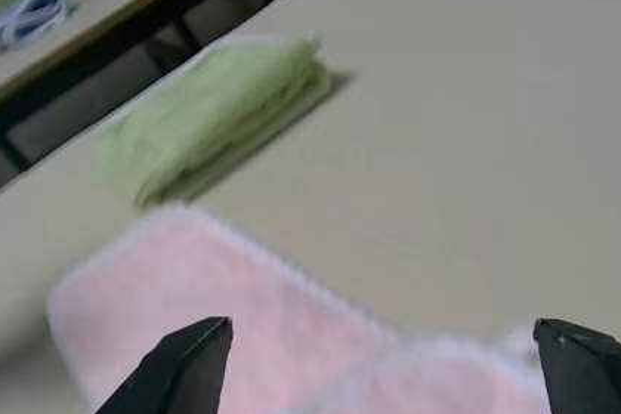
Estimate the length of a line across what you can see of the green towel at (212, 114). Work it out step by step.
Physical span ≈ 17.4 cm
Edges: (118, 187), (308, 42)
Span in the image = √((308 − 118)² + (187 − 42)²) = 239 px
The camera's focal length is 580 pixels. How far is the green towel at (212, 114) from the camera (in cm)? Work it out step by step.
Distance = focal length × physical span / span in the image = 580 × 17.4 / 239 = 42.2 cm
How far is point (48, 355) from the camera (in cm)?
34.5
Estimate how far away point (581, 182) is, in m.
0.268
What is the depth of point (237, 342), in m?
0.281
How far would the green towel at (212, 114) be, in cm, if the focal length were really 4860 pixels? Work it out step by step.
Distance = focal length × physical span / span in the image = 4860 × 17.4 / 239 = 353.8 cm
